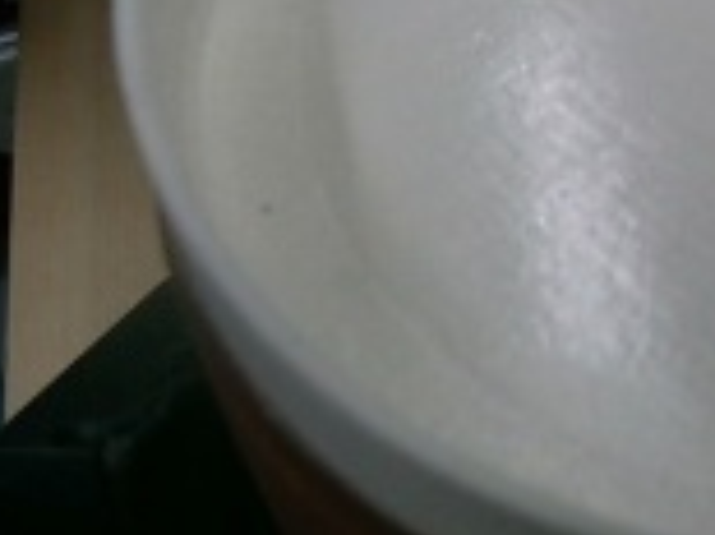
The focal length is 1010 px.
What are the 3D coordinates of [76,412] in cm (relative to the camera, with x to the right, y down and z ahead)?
(-1.8, 1.0, 7.4)

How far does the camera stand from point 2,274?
38.0cm

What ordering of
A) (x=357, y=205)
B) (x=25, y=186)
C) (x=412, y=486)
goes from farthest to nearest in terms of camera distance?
(x=25, y=186), (x=357, y=205), (x=412, y=486)

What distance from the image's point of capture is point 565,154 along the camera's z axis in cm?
7.4

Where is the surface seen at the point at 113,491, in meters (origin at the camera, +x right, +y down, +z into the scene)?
(-0.015, 0.014, 0.070)

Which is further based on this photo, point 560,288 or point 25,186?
point 25,186

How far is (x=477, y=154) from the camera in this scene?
0.244 feet

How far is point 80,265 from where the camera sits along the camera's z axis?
1.039ft

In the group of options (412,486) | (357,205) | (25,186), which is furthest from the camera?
(25,186)

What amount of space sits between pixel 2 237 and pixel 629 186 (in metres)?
0.341

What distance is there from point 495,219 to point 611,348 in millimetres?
13

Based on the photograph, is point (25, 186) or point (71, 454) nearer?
point (71, 454)

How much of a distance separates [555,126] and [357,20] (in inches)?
0.70

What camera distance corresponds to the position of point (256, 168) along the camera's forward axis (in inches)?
2.95

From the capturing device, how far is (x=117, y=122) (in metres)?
0.343

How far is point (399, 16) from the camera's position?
79mm

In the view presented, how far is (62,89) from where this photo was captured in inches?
14.10

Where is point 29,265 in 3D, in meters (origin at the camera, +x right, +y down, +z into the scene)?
(-0.092, -0.001, 0.323)

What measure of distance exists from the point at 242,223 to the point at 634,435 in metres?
0.030

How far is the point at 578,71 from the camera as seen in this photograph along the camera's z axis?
0.249 ft

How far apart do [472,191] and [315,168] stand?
0.037 feet

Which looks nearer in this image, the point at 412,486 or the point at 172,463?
the point at 412,486

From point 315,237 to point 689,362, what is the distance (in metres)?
0.027
